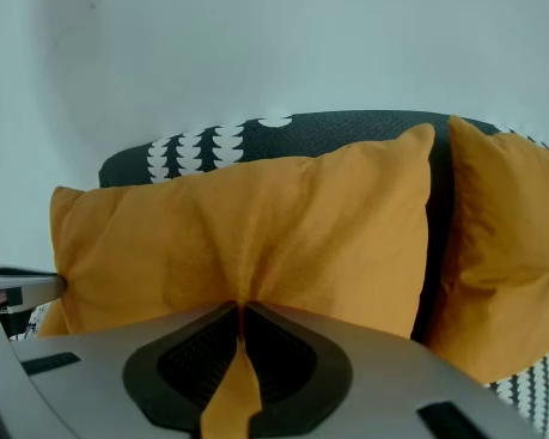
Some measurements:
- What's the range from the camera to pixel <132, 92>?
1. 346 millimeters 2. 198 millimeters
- 2
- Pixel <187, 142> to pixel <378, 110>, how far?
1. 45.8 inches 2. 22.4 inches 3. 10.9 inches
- 3
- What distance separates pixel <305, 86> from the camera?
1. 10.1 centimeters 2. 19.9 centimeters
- 2
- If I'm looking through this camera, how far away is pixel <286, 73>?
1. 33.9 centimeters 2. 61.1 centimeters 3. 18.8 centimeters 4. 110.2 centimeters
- 3
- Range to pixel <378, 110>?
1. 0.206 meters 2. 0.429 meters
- 1
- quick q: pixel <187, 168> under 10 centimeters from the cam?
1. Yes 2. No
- 2
